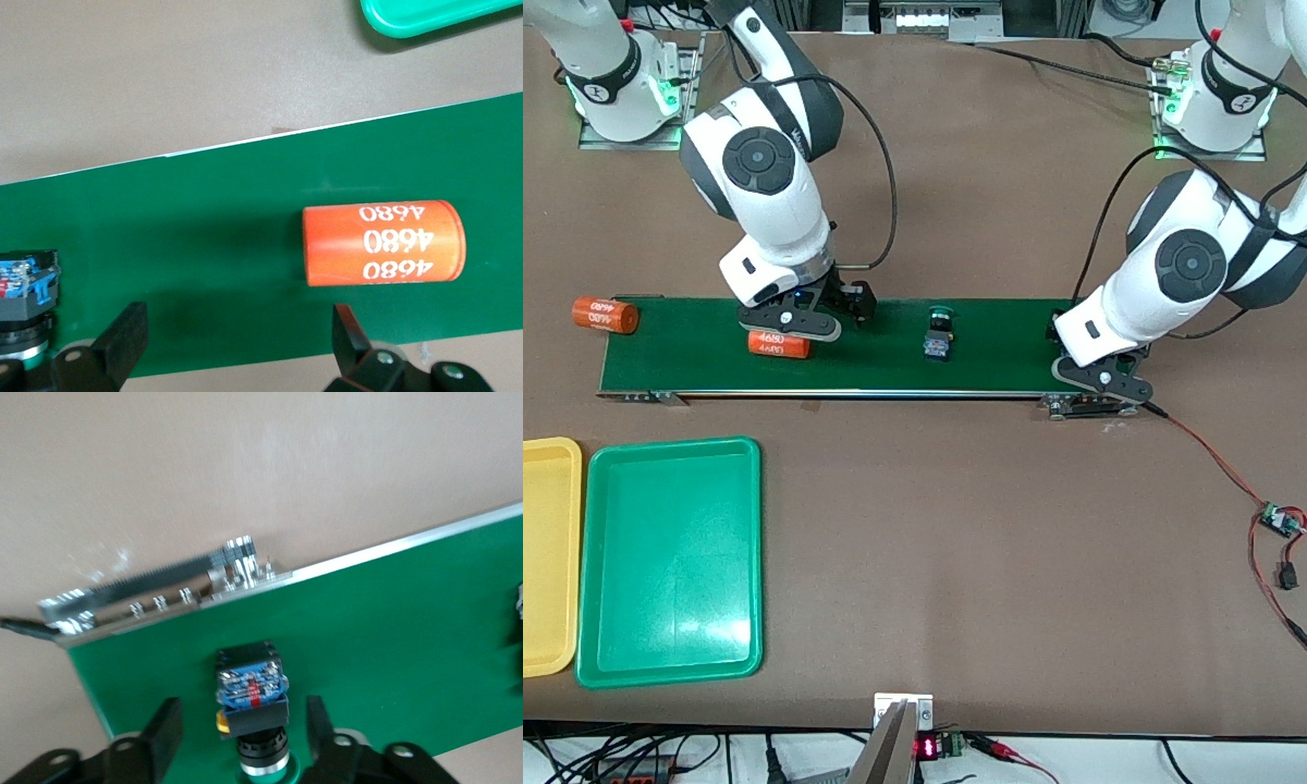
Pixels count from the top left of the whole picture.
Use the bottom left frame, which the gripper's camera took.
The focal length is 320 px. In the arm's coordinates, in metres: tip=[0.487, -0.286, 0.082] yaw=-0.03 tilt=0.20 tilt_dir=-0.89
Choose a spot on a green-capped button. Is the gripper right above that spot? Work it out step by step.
Green-capped button: at (251, 695)
Spot straight below the gripper: (244, 711)
Error right in the image ≈ 0.004 m
Error up in the image ≈ 0.008 m
Image right, in the arm's axes = (cos(yaw), sin(yaw)) = (cos(-0.03), sin(-0.03)) = (1.000, -0.030)
Image up, in the arm's axes = (-sin(yaw), cos(yaw)) = (0.030, 1.000)
Move = error right × image right + error up × image up = 0.004 × (1.000, -0.030) + 0.008 × (0.030, 1.000) = (0.004, 0.008) m
New position = tip + move = (0.487, -0.286) + (0.004, 0.008) = (0.491, -0.278) m
Length of the move = √(0.004² + 0.008²) = 0.009 m
Lined up (within 0.02 m)? 0.009 < 0.02, so yes
